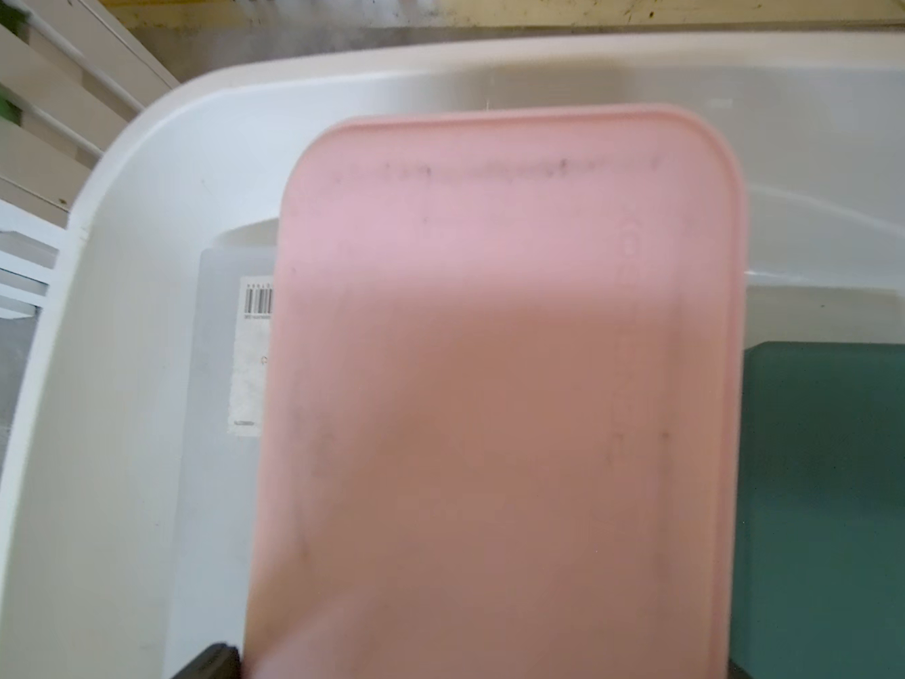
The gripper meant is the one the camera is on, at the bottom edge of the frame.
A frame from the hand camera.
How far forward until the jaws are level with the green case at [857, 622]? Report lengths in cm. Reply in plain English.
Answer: Moving straight along its axis, the tool tip reaches the level of the green case at [857, 622] after 4.1 centimeters.
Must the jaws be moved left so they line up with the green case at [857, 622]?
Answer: no
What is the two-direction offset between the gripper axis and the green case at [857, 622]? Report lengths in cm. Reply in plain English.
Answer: The alignment correction needed for the green case at [857, 622] in gripper coordinates is 12.9 centimeters to the right and 3.4 centimeters down.
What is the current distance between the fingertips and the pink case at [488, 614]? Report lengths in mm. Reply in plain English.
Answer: From the end effector fingertips to the pink case at [488, 614] it is 21 millimeters.
